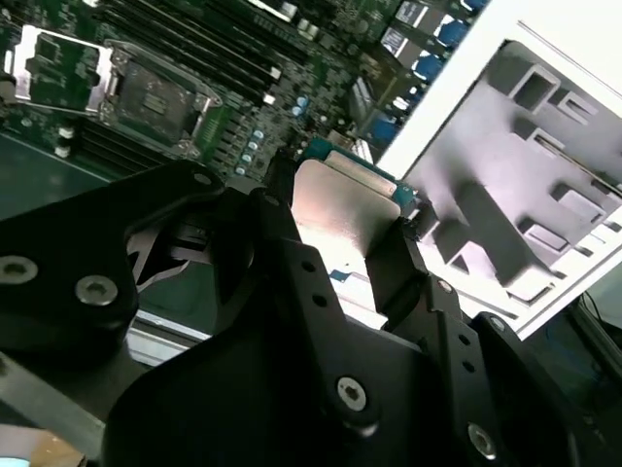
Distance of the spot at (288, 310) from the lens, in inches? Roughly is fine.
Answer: 3 inches
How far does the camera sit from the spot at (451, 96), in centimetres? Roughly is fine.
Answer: 19 centimetres
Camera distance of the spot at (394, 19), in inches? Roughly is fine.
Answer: 12 inches
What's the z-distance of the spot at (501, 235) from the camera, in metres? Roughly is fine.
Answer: 0.32 metres
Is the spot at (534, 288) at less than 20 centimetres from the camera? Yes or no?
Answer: No
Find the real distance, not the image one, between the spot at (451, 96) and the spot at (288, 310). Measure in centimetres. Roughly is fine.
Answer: 16 centimetres
